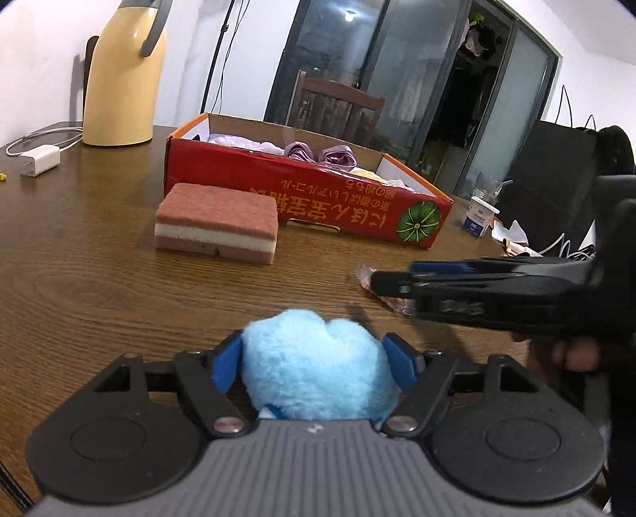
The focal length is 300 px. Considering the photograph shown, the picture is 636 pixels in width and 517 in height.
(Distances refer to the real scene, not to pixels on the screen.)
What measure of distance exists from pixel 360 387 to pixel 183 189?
0.722ft

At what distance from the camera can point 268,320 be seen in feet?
0.46

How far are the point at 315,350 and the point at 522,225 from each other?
70.3cm

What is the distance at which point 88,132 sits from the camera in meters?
0.35

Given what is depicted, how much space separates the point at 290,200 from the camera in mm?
297

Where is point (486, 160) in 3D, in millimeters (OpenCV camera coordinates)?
(1526, -948, 2246)

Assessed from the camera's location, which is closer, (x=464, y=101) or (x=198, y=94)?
(x=198, y=94)

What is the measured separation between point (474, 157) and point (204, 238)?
8.732ft

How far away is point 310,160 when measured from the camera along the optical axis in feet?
1.45

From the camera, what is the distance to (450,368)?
0.09 meters

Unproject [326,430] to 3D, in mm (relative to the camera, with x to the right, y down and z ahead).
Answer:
(2, 36, 59)

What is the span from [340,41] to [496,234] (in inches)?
72.30

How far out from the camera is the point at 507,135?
210.8 centimetres

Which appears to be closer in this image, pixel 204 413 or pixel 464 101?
pixel 204 413

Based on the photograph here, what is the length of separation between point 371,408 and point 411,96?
93.34 inches

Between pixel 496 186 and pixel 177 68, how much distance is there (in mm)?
1782

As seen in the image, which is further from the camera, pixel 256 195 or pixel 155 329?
pixel 256 195

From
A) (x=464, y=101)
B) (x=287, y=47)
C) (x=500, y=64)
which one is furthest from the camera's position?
(x=464, y=101)

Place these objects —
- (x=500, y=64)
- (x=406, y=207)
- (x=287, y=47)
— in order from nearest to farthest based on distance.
(x=406, y=207), (x=287, y=47), (x=500, y=64)

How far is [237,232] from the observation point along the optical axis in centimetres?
22.3

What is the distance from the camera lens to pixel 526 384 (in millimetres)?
69

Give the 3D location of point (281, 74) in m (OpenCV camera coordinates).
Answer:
(-0.246, -1.304, 1.716)

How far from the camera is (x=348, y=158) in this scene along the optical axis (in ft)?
1.49
